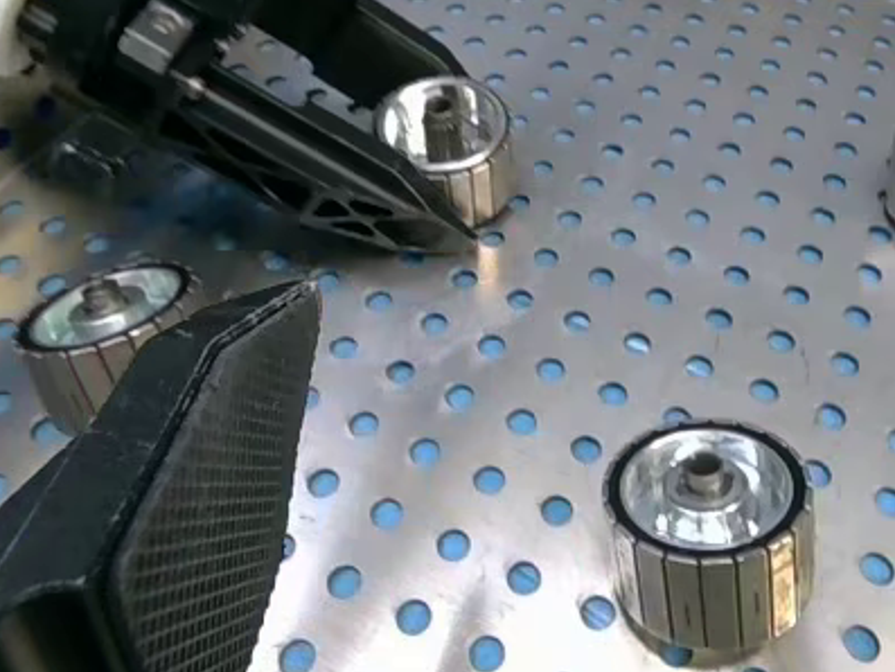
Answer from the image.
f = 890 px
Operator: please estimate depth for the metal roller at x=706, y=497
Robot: about 0.151 meters
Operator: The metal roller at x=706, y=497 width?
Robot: about 0.033 meters
